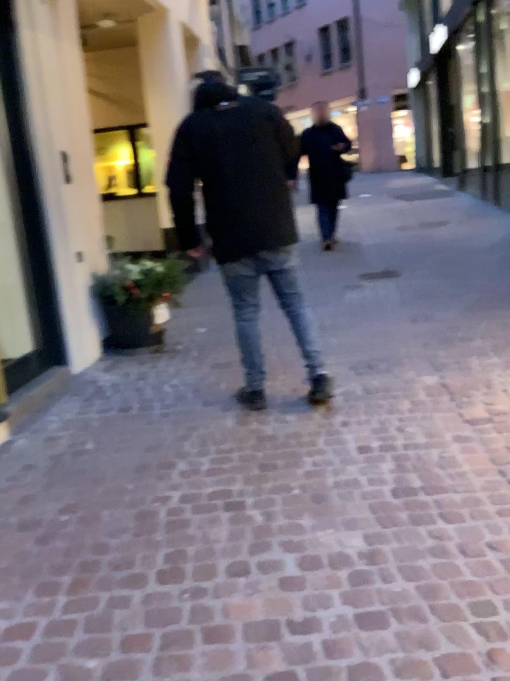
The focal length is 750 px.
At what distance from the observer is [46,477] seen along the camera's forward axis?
3.15 m

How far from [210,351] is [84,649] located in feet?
9.90

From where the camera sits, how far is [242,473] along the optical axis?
10.1 feet

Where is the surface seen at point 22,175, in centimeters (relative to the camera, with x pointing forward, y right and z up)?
(448, -140, 99)

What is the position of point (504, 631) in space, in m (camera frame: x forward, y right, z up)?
(2.01, 0.66, -0.77)

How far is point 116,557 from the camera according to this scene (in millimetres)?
2477

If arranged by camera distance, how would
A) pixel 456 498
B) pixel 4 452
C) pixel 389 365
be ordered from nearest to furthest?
1. pixel 456 498
2. pixel 4 452
3. pixel 389 365

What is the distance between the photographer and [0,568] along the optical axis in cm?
245

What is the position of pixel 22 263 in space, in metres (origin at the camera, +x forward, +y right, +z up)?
(4.59, -1.43, 0.47)

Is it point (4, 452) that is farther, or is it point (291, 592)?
point (4, 452)

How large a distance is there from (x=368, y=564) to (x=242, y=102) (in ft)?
7.24

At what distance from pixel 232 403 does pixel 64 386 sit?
109 cm

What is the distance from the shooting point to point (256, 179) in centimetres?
349

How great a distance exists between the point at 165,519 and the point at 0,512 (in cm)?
65

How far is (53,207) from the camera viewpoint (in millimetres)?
4608

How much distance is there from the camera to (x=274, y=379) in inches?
169

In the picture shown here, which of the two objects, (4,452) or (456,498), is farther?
(4,452)

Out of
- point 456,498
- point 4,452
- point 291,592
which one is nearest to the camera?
point 291,592

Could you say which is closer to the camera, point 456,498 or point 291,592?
point 291,592

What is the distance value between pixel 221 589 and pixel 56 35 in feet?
12.4

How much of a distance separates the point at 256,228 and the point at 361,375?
3.81 feet

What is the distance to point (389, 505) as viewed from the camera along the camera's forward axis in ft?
8.93

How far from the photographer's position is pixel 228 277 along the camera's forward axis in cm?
373
